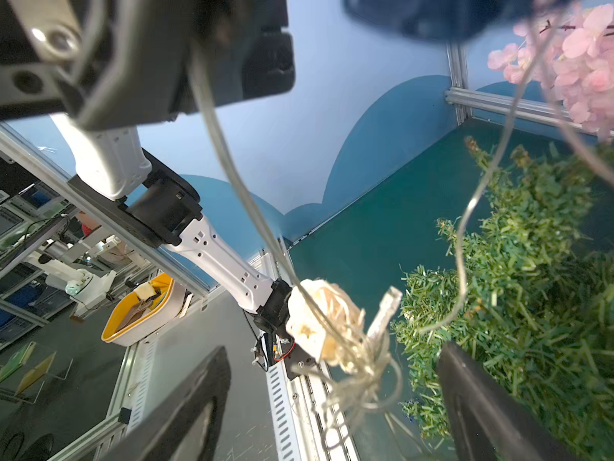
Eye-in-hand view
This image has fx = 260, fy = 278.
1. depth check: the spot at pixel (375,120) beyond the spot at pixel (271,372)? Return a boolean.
true
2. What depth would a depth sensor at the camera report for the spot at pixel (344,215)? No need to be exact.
The depth is 0.81 metres.
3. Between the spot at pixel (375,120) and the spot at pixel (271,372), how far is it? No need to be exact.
Just about 0.70 metres.
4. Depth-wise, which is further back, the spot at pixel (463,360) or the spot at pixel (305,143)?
The spot at pixel (305,143) is further away.
